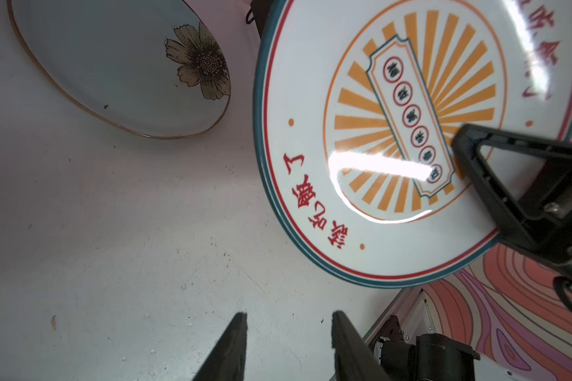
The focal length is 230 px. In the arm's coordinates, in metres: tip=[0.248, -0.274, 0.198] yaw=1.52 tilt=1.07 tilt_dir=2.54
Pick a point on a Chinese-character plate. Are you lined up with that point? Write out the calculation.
Chinese-character plate: at (376, 74)
Where the gripper would land if it went straight down: (159, 308)
Gap right in the image ≈ 0.024 m
Gap up in the image ≈ 0.115 m
Image right, in the arm's axes = (cos(yaw), sin(yaw)) = (cos(1.52), sin(1.52)) = (0.051, 0.999)
Image up, in the arm's axes = (-sin(yaw), cos(yaw)) = (-0.999, 0.051)
Move = gap right × image right + gap up × image up = 0.024 × (0.051, 0.999) + 0.115 × (-0.999, 0.051) = (-0.114, 0.030) m
Goal = tip + move = (0.248, -0.274) + (-0.114, 0.030) = (0.134, -0.244) m
Length of the move = √((-0.114)² + 0.030²) = 0.118 m
Lined up (within 0.02 m)? 0.118 ≥ 0.02, so no
